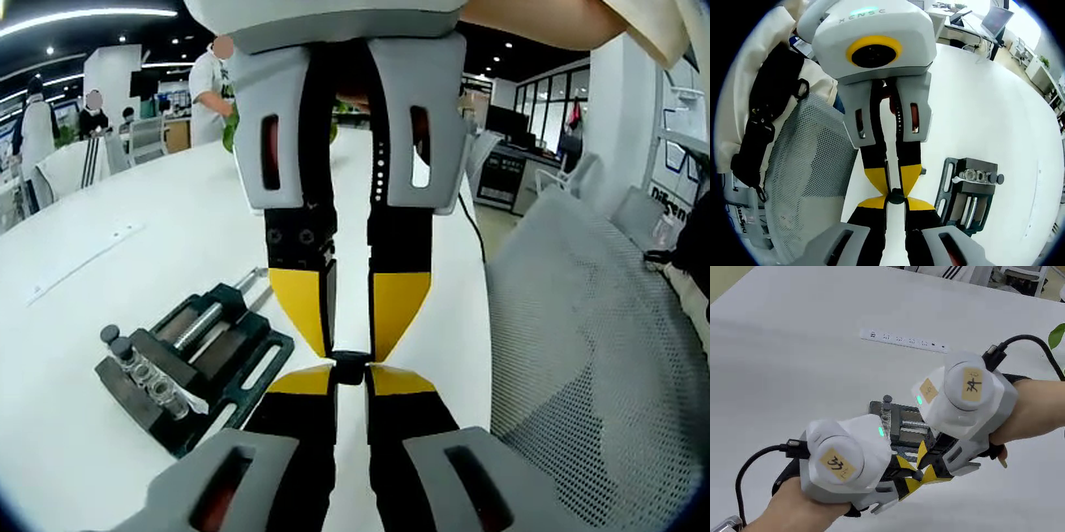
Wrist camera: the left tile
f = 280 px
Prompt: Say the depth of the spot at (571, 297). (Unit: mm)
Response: 206 mm

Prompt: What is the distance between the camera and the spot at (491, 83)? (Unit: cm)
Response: 459.1 cm

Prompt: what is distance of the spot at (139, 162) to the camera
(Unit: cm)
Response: 188.6 cm

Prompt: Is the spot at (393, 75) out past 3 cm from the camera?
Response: yes

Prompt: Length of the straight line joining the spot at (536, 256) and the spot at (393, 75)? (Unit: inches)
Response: 12.0 in

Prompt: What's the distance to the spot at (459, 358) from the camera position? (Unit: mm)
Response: 245 mm

